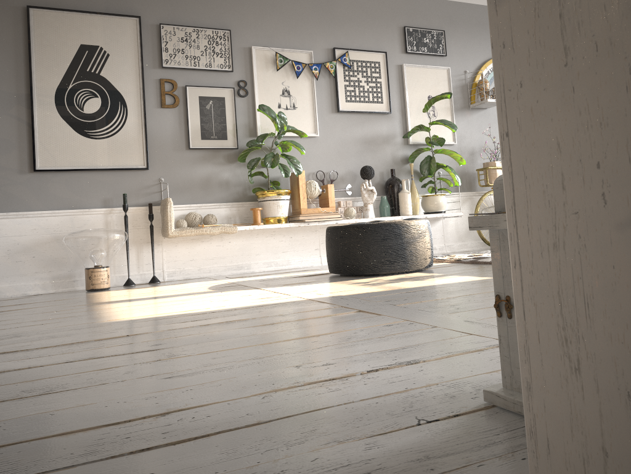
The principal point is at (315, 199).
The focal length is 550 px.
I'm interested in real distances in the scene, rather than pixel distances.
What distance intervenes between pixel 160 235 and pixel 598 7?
13.6ft

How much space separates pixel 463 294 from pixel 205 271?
260cm

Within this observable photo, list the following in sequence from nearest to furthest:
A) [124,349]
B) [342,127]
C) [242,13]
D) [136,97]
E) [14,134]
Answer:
[124,349], [14,134], [136,97], [242,13], [342,127]

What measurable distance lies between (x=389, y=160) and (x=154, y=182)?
7.27ft

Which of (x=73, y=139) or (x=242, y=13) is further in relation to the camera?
(x=242, y=13)

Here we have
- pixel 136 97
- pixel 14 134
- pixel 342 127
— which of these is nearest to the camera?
pixel 14 134

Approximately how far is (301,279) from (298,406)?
2.63 meters

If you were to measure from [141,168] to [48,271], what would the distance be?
1.01 m

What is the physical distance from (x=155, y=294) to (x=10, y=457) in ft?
8.11

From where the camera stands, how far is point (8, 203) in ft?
12.8

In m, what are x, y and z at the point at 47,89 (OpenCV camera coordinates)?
(-1.99, -0.82, 4.05)

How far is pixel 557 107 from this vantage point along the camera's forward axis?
1.67 feet

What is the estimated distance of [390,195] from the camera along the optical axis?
5077 millimetres

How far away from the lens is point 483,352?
1.30m

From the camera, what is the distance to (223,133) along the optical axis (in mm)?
4582

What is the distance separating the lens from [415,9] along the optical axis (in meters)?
5.54

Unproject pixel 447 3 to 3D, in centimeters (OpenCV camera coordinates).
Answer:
(138, -206, 572)

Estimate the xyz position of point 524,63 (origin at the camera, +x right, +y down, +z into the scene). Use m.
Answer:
(0.21, -0.14, 0.54)

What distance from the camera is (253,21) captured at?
4799 mm

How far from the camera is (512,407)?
0.88 metres

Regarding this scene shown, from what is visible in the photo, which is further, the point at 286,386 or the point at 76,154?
the point at 76,154

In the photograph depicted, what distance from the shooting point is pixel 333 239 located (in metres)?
3.61

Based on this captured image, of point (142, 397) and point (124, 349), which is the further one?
point (124, 349)
